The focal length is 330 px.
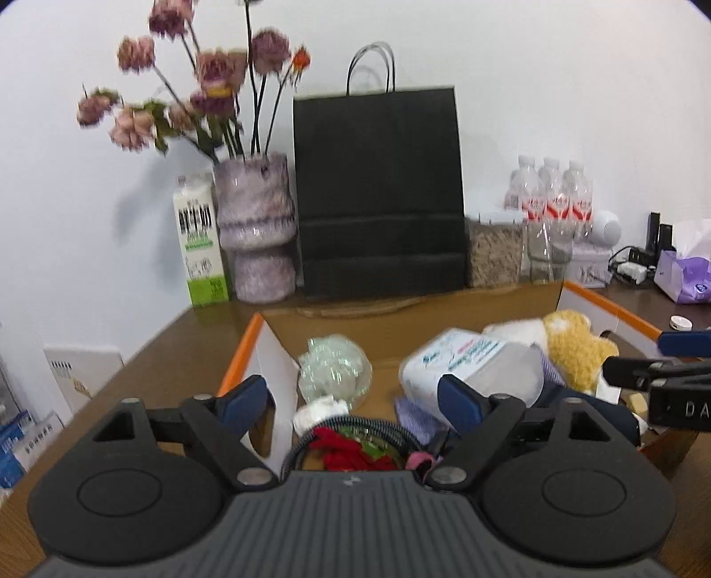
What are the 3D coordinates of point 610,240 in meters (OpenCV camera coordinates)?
(0.536, -0.120, 0.528)

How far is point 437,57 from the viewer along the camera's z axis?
1.618 feet

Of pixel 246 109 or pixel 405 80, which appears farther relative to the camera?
pixel 405 80

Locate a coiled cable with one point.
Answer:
(356, 425)

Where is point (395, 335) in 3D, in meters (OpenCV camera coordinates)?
(0.042, 0.037, 0.321)

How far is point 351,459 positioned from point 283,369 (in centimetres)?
13.6

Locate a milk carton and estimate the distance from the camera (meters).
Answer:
(200, 249), 0.535 meters

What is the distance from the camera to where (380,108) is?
446 millimetres

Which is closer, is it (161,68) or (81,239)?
(161,68)

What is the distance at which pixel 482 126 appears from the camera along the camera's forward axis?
53.6 centimetres

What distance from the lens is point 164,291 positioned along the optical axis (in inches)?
26.52

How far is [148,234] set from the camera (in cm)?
63.1

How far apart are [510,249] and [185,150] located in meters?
0.645

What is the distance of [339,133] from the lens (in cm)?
46.2

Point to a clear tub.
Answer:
[471,367]

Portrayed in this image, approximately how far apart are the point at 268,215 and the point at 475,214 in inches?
12.78

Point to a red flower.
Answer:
[342, 449]

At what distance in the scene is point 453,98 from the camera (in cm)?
41.7

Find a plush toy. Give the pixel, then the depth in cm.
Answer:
(573, 351), 23.0 cm

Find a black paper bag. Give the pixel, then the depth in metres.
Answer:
(378, 196), 0.487 metres

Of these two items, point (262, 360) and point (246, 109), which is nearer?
point (262, 360)

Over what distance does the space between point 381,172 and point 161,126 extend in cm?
35.9

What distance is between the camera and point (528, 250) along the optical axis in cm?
50.1
